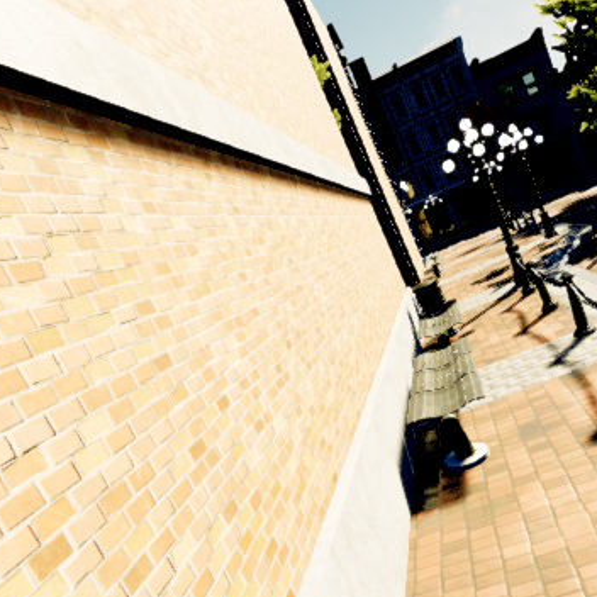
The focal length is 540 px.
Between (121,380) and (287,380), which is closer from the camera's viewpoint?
(121,380)

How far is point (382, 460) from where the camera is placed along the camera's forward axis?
4146 mm

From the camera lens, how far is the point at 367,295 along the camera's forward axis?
719 centimetres

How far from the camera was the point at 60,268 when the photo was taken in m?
1.94

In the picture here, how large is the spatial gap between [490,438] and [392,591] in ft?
7.35

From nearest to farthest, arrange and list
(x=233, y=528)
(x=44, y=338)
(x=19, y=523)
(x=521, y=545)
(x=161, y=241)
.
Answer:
(x=19, y=523) < (x=44, y=338) < (x=233, y=528) < (x=161, y=241) < (x=521, y=545)

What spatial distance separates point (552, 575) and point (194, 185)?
3057 millimetres

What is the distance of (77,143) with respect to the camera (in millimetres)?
2382

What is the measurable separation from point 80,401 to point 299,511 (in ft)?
4.62

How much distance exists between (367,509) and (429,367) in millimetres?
3095

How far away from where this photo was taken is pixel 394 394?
5655 millimetres

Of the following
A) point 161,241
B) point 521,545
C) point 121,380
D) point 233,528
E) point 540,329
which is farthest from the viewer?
point 540,329

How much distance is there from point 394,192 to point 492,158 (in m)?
15.4

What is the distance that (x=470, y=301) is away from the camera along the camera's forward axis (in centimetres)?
1226

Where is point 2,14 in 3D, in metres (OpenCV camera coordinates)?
(-0.97, -0.94, 2.11)

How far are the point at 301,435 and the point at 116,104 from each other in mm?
1899

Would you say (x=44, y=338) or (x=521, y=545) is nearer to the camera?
(x=44, y=338)

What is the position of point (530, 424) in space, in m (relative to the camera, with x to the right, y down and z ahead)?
(2.20, 1.21, 4.80)

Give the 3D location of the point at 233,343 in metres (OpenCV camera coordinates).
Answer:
(-0.32, 0.25, 2.87)

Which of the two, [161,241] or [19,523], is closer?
[19,523]

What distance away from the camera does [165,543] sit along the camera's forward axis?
1.77 meters

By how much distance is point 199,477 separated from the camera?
82.4 inches

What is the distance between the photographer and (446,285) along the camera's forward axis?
660 inches
